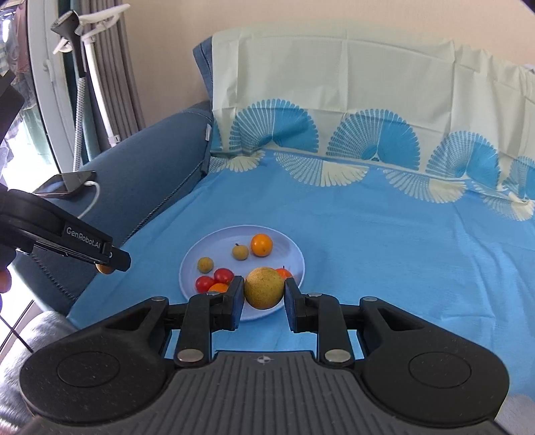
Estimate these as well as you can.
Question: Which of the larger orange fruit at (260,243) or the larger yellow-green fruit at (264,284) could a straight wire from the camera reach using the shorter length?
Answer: the larger yellow-green fruit

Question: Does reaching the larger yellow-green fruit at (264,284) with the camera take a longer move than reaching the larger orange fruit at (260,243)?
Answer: no

